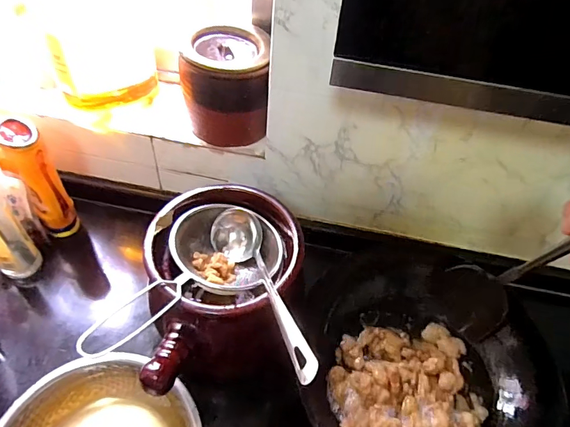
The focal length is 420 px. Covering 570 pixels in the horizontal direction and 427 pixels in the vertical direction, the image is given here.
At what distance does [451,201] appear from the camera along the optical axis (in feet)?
2.226

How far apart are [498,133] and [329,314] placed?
13.21 inches

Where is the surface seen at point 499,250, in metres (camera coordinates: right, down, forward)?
(0.378, 0.065, 0.744)

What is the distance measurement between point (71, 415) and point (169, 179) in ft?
1.290

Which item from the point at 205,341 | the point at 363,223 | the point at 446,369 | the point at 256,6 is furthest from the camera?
the point at 363,223

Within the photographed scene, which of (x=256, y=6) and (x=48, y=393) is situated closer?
(x=48, y=393)

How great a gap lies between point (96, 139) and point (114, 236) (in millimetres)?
192

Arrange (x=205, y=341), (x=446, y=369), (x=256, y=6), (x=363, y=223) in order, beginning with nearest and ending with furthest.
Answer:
(x=205, y=341)
(x=446, y=369)
(x=256, y=6)
(x=363, y=223)

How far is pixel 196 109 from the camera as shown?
637mm

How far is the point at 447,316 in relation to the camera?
623 millimetres

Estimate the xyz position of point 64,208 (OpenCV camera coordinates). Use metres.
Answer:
(-0.370, -0.008, 0.711)

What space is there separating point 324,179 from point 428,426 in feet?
1.227

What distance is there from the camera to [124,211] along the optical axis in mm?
795

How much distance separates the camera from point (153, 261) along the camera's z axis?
49.5 centimetres

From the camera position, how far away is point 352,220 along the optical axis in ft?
2.454

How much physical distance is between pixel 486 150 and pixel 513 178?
0.067m

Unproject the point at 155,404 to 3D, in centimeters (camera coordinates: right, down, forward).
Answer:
(-17.3, 25.7, 56.7)

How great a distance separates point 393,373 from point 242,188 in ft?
1.033

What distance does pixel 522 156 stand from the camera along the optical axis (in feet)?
1.915

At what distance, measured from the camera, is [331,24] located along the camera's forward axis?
0.495 metres

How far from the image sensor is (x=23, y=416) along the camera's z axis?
0.516m

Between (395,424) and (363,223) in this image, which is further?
(363,223)
